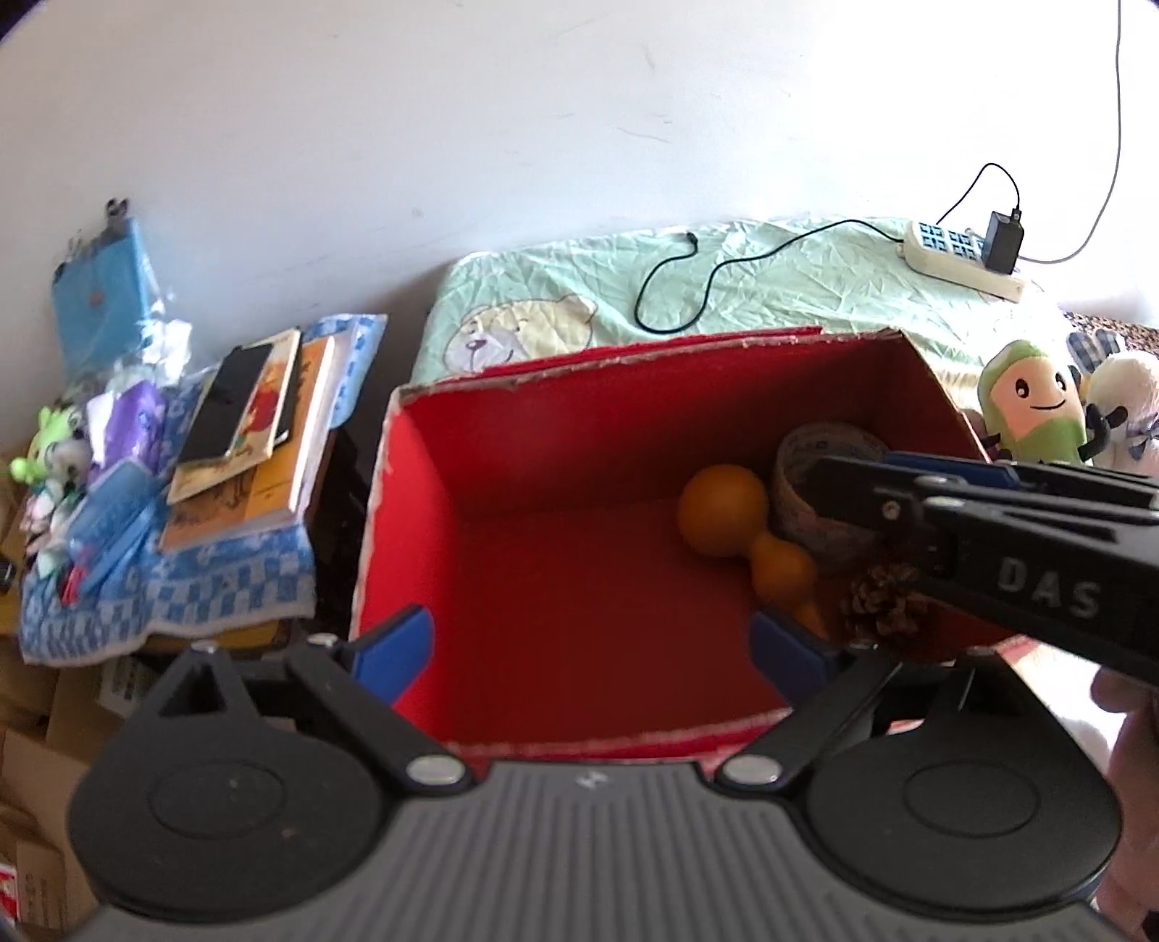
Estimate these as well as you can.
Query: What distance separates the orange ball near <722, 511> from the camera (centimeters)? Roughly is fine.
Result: Maybe 30cm.
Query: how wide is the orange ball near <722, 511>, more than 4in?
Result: no
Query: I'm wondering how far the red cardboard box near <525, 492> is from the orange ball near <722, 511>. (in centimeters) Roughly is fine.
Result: ~12cm
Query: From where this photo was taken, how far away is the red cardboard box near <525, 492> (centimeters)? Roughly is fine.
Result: Roughly 34cm.
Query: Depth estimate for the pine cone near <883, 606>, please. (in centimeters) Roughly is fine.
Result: 25cm from the camera.
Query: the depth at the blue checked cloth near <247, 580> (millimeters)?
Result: Approximately 383mm.
